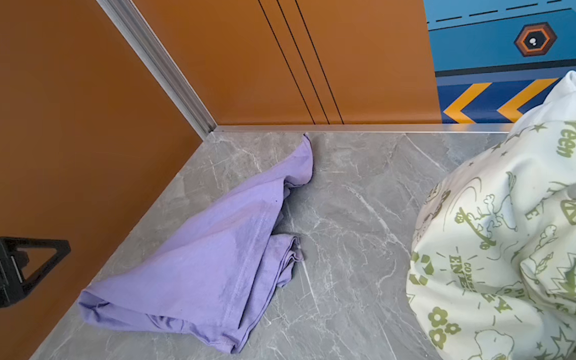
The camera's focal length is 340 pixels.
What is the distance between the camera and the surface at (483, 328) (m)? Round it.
0.26

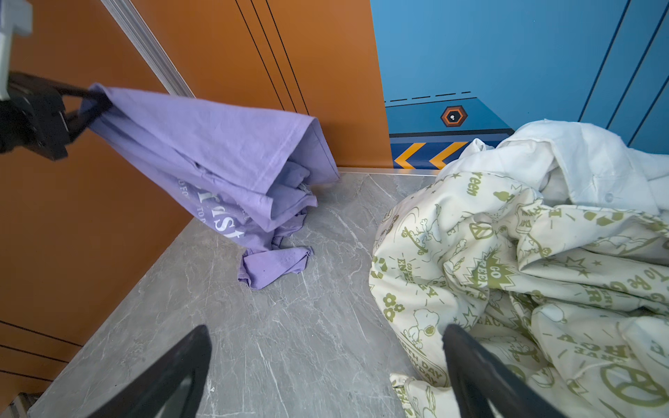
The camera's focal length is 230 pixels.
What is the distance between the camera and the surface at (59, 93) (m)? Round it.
0.26

